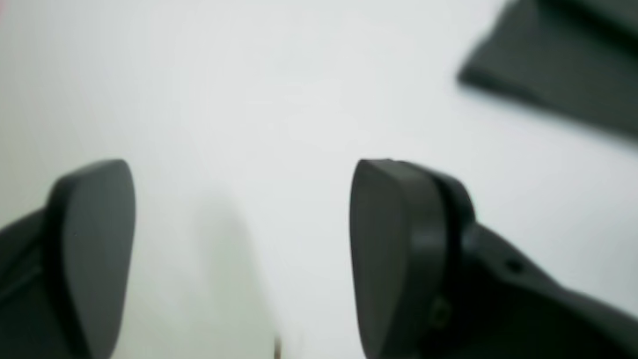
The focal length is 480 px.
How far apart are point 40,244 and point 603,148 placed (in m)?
0.252

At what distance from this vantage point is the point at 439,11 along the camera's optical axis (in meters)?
0.302

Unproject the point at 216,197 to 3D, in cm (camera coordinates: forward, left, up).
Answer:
(24.0, 5.3, -0.9)

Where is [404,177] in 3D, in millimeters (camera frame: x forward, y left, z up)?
(91, -15, 0)

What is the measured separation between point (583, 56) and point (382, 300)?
23.9 centimetres

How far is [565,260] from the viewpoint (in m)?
0.219

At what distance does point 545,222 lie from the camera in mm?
229

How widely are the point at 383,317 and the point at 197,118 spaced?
0.206m

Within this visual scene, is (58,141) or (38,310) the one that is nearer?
(38,310)

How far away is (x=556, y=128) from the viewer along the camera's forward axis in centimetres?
25.5

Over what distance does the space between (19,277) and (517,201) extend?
0.706 ft

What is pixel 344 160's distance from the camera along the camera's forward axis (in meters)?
0.248

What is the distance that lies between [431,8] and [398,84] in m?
0.062

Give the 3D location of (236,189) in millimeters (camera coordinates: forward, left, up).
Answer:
(242, 43, -5)

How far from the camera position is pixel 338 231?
22.7 centimetres

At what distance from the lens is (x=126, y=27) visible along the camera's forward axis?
316 millimetres

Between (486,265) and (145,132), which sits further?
(145,132)

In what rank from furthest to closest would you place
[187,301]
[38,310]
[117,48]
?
1. [117,48]
2. [187,301]
3. [38,310]

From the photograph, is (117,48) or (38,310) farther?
(117,48)

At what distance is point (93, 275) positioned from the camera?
8.9cm

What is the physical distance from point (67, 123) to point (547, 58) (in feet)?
0.890

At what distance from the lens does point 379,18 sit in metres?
0.303

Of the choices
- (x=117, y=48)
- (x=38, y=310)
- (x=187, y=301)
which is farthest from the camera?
(x=117, y=48)
